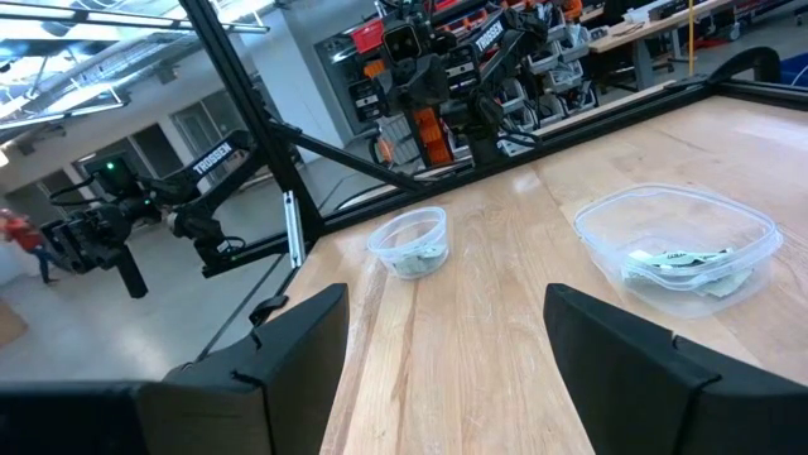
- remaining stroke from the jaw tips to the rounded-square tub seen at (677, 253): 21.6 centimetres
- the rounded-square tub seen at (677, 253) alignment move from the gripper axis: right: 21.6 centimetres, down: 8.2 centimetres
